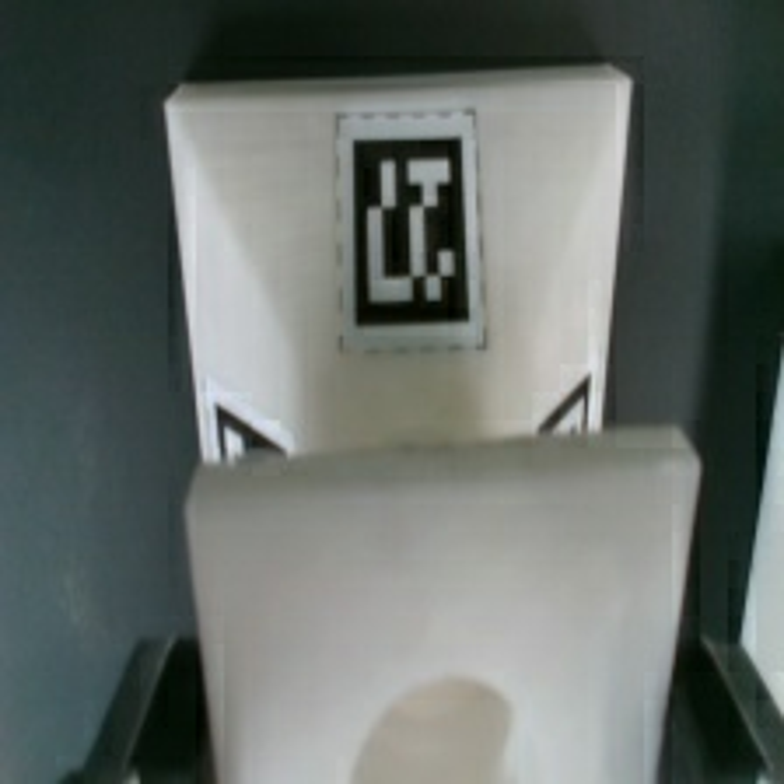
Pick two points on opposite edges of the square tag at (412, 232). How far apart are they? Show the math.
Physical span ≈ 2.7 cm
Opposite edges: (340, 235), (477, 230)
Span in the image = √((477 - 340)² + (235 - 230)²) = 137 px
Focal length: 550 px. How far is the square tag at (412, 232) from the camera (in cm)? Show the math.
Depth = focal length · physical span / span in the image = 550 · 2.7 / 137 = 10.8 cm
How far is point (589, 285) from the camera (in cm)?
11.5
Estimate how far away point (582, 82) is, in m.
0.11
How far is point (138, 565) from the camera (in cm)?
13.5
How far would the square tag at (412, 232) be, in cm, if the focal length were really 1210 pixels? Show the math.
Depth = focal length · physical span / span in the image = 1210 · 2.7 / 137 = 23.8 cm
